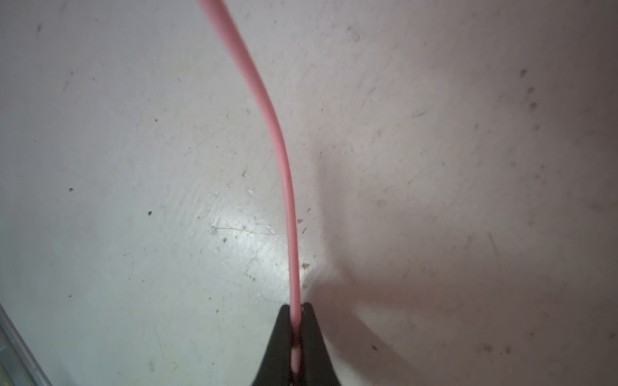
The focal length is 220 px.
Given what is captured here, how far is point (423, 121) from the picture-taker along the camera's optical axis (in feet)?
0.284

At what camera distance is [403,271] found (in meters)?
0.091

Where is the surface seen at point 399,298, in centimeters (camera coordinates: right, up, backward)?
(4.4, -4.2, -9.2)

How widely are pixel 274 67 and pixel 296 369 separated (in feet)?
0.400

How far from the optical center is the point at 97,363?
0.531 ft

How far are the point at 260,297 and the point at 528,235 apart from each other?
0.114 m

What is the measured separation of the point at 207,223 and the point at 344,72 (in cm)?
10.2

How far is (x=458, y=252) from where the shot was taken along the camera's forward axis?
0.084 metres

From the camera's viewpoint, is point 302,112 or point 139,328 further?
point 139,328

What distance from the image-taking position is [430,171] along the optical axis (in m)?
0.086

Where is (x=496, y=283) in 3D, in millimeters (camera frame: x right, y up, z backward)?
(75, -32, -80)

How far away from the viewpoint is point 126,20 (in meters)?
0.140

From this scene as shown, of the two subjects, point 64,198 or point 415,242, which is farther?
point 64,198

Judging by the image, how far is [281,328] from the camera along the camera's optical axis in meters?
0.077

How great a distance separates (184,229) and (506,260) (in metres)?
0.152

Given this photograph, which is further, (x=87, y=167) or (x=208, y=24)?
(x=87, y=167)

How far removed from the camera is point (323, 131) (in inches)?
3.93
